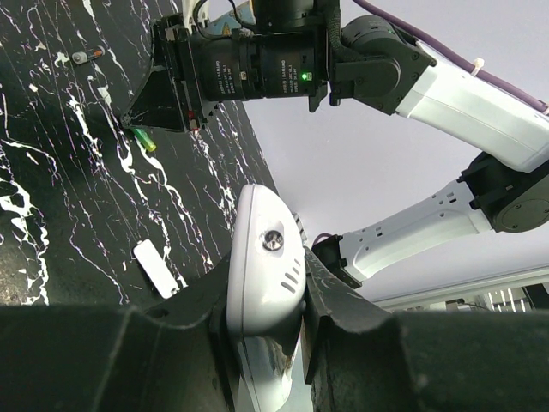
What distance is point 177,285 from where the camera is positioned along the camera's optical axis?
0.363 m

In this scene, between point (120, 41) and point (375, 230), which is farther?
point (375, 230)

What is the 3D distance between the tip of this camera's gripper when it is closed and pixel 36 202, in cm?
20.1

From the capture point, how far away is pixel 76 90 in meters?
0.312

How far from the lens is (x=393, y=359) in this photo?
1.46 inches

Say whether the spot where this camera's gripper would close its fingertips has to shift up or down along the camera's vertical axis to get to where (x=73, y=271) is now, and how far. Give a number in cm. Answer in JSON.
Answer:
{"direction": "down", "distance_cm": 2.9}

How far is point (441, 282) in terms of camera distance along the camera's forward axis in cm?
83.1

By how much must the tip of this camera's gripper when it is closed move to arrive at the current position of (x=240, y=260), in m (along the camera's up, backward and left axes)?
(0.007, 0.069, 0.007)

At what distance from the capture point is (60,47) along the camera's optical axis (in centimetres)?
31.1

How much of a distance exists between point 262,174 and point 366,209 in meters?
0.273

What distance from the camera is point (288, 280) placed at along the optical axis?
0.268 ft

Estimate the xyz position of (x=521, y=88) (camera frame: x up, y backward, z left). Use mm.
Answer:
(241, -661, -492)

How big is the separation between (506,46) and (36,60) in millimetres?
775

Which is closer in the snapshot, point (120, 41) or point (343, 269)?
point (120, 41)

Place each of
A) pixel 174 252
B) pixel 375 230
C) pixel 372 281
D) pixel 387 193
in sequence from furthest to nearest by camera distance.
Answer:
pixel 372 281
pixel 387 193
pixel 375 230
pixel 174 252

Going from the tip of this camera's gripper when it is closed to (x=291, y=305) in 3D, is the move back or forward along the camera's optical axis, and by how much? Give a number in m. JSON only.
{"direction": "back", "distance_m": 0.068}

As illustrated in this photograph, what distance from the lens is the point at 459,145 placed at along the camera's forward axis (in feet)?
2.357

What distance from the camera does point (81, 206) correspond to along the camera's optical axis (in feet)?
0.919

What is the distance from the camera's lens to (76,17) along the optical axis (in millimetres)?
341

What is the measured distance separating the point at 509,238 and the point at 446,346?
2.935ft

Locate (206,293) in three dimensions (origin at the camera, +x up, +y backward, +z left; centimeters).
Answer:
(-2.2, -8.8, 1.8)

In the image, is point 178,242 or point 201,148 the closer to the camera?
point 178,242

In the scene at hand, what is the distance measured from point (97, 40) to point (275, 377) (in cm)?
40.3

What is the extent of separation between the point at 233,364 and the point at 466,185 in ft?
1.379

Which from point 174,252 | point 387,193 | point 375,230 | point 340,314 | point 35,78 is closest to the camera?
point 340,314

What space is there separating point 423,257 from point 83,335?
881mm

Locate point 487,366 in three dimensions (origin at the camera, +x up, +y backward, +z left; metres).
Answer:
(-0.014, -0.030, -0.019)
